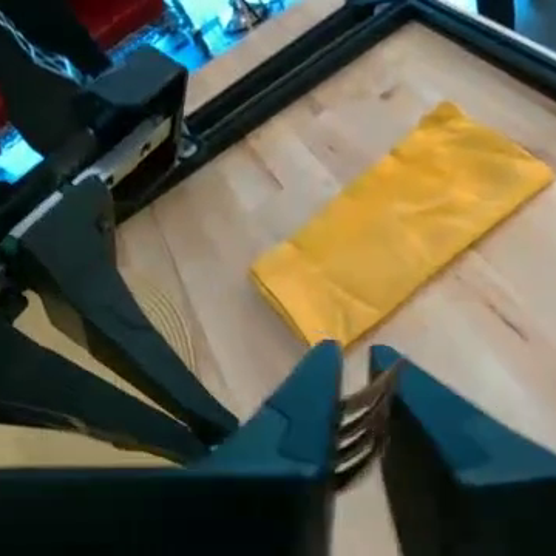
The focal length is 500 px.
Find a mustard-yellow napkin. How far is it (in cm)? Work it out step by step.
Location: (411, 232)
Endpoints: (283, 317), (504, 135)
Size in the image = sqrt((504 - 283)**2 + (317 - 135)**2) = 286 px
Physical size ~ 23.2 cm
Depth = focal length * physical size / size in the image = 500 * 23.2 / 286 = 40.6 cm
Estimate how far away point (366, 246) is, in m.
0.412
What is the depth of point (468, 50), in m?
0.502
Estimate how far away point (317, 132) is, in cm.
52.3
